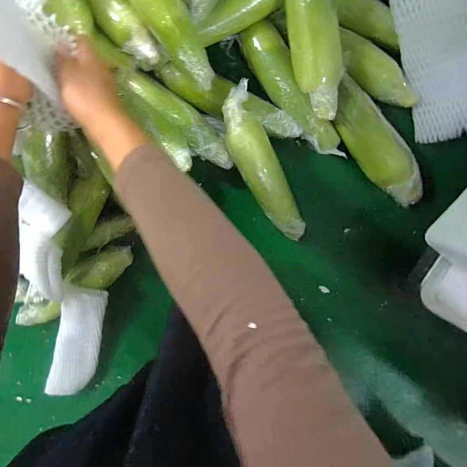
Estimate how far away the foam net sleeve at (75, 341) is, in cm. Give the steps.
Edges: (86, 288), (65, 396)
Actual span ~ 18.0 cm
Span in pixels = sqrt((86 - 65)**2 + (396 - 288)**2) = 110 px
Focal length ~ 300 px
Depth = focal length * actual span / span in pixels = 300 * 18.0 / 110 = 49.1 cm
